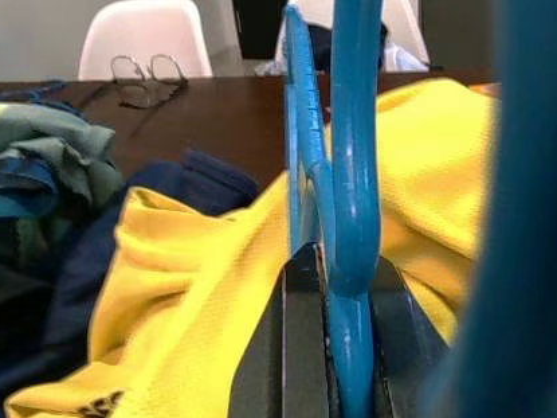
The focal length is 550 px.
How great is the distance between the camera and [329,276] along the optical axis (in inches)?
3.03

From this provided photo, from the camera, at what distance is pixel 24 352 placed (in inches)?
10.94

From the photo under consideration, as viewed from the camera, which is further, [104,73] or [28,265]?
[104,73]

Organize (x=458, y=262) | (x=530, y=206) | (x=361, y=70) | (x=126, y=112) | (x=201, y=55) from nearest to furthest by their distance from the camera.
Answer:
1. (x=530, y=206)
2. (x=361, y=70)
3. (x=458, y=262)
4. (x=126, y=112)
5. (x=201, y=55)

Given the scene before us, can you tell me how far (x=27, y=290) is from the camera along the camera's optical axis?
290 mm

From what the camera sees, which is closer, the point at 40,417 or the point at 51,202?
the point at 40,417

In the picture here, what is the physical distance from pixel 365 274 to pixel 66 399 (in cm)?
19.8

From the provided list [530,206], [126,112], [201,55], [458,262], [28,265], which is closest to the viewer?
[530,206]

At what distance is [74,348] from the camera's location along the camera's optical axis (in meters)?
0.283

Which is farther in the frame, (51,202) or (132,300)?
(51,202)

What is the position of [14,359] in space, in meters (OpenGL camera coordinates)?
(-0.131, -0.074, -0.274)

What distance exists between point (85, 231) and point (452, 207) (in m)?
0.252

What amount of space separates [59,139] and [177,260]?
0.602ft

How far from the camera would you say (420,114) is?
191 millimetres

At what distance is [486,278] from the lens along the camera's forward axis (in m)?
0.055

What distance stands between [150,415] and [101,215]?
0.843 ft

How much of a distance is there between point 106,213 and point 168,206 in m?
0.121

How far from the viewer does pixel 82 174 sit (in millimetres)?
381

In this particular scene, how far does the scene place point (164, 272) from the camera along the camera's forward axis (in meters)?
0.229

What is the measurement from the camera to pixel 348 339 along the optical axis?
74 mm

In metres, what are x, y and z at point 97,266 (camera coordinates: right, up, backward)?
(-0.102, -0.032, -0.310)

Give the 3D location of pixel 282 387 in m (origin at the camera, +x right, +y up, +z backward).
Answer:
(0.000, -0.023, -0.070)
